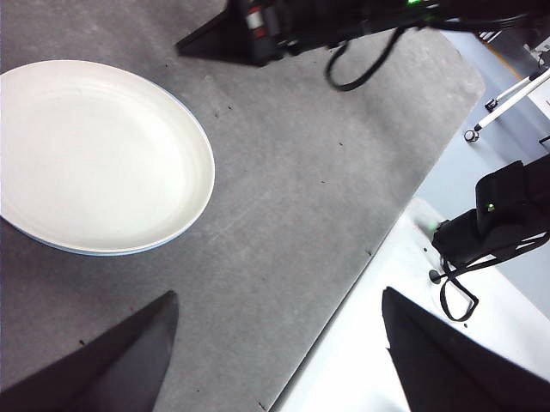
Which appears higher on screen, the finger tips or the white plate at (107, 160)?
the white plate at (107, 160)
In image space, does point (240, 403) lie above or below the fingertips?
below
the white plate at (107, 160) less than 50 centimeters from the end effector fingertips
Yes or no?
yes
